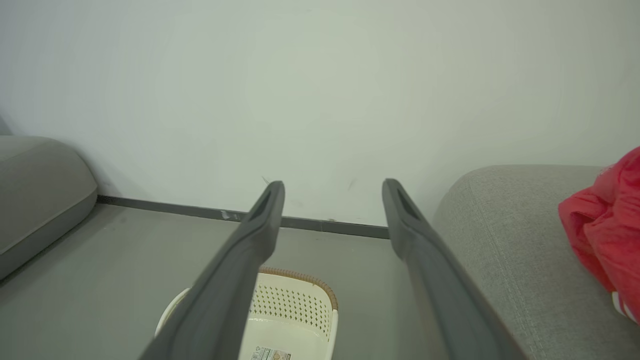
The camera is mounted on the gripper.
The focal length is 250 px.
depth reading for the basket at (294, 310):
53.4 cm
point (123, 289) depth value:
67.1 cm
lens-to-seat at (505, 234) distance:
28.9 cm
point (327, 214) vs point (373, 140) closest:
point (373, 140)
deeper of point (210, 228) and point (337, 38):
point (210, 228)
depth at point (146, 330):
57.2 cm
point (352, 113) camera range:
55.3 cm
